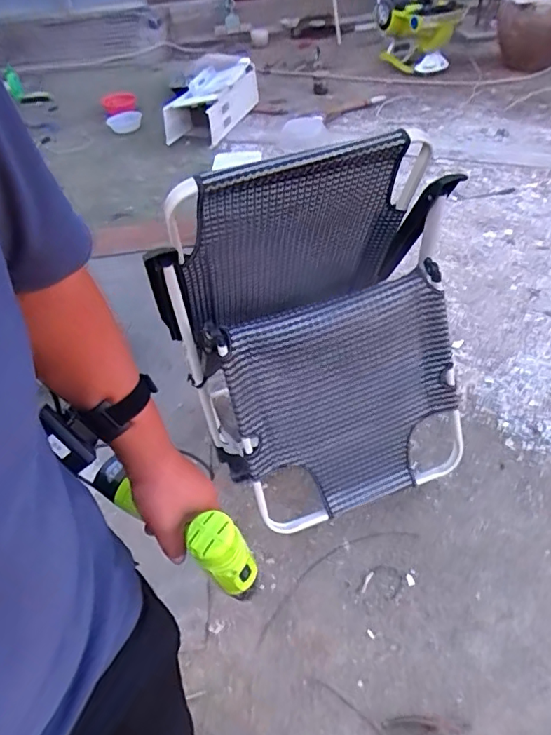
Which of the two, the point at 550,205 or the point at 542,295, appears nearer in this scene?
the point at 542,295

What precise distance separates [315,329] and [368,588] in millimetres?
640

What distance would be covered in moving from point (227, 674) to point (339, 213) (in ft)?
3.648

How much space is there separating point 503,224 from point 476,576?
1867 mm

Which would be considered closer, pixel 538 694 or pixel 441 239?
pixel 538 694

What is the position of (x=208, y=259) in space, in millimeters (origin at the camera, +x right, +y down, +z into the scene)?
(-149, -240, 1161)

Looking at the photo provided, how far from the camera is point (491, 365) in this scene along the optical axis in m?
1.782

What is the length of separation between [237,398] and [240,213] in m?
0.390

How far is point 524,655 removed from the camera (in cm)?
109.4

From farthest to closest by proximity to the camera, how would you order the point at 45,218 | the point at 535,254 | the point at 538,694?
the point at 535,254, the point at 538,694, the point at 45,218

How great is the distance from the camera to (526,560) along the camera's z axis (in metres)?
1.250

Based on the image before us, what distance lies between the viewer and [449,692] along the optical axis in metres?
1.067

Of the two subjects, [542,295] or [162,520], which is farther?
[542,295]

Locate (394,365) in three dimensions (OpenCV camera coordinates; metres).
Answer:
(0.291, -0.004, 1.275)

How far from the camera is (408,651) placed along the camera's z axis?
1141 millimetres

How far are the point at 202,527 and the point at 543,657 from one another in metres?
0.970

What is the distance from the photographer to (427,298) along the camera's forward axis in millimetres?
1232

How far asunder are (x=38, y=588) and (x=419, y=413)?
1113 millimetres

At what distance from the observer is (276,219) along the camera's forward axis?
1.180m

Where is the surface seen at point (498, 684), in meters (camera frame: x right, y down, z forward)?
(0.457, 0.650, 1.067)

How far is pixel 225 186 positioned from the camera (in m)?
0.970

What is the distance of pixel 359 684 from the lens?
1.103 meters

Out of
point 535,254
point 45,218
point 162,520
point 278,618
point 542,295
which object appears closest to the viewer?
point 45,218
